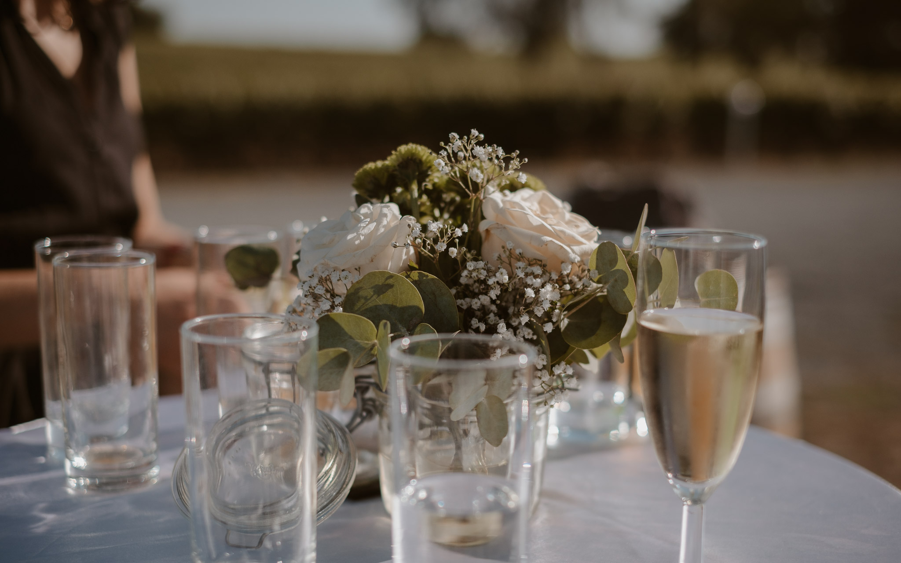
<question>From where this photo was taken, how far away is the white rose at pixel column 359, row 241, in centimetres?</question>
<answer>Somewhere near 66.6 centimetres.</answer>
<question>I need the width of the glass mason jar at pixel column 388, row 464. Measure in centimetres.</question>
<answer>Somewhere near 10.0 centimetres.</answer>
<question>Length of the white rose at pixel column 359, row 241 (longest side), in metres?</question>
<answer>Roughly 0.066 metres.</answer>
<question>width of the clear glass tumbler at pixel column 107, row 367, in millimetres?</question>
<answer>roughly 59 millimetres</answer>
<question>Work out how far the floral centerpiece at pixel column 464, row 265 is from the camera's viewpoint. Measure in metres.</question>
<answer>The floral centerpiece at pixel column 464, row 265 sits about 0.691 metres away.</answer>
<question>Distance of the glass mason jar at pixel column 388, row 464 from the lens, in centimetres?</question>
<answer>71.2 centimetres.</answer>
